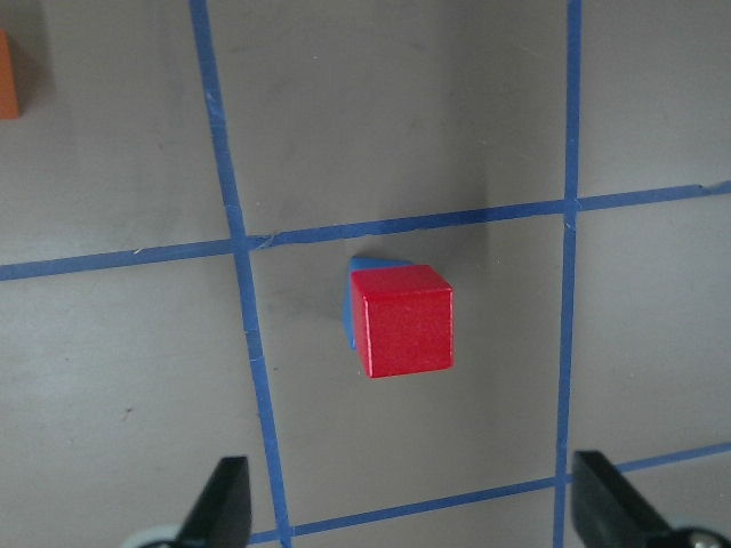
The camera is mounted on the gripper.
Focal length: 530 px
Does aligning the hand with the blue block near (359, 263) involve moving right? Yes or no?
no
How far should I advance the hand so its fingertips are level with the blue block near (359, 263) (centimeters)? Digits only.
21.1
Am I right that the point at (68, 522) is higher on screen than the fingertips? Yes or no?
no
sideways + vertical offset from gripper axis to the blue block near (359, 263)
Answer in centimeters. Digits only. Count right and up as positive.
(-1.8, 4.2)
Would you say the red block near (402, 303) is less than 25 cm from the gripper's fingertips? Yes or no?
yes
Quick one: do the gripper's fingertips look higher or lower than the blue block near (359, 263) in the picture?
lower
